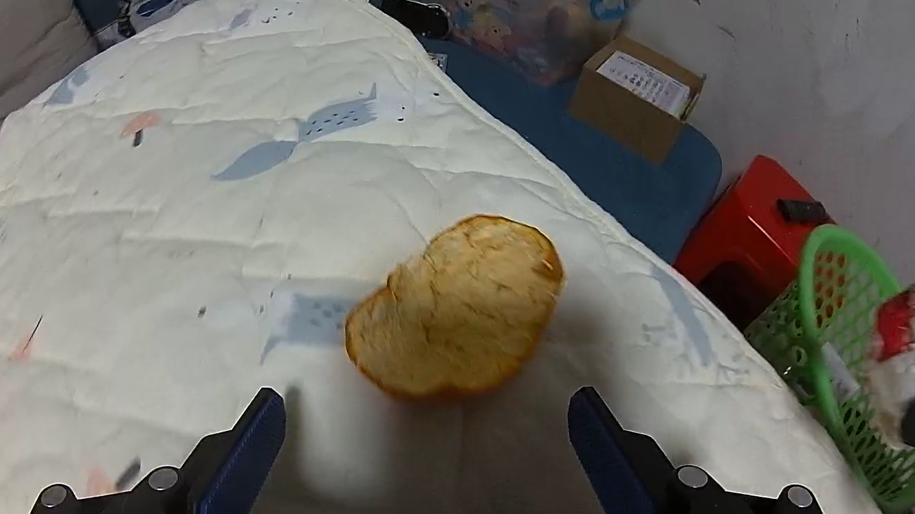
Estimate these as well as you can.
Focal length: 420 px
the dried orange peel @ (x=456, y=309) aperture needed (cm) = 5
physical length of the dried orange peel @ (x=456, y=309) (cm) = 7
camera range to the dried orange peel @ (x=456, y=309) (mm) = 122
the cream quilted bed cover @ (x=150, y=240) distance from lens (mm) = 157
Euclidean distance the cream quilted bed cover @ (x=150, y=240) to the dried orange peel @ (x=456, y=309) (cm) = 14
